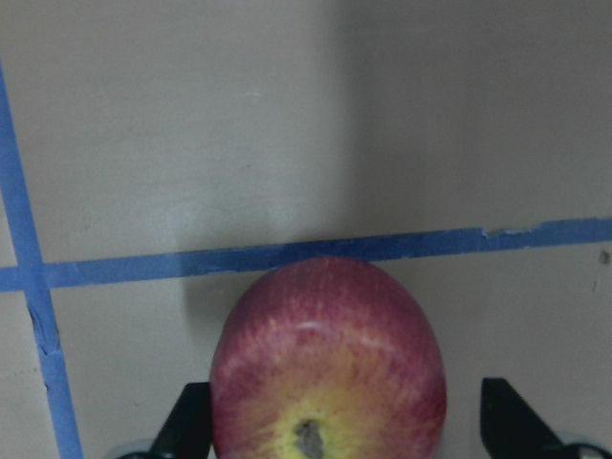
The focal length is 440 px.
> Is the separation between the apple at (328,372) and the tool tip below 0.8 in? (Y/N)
N
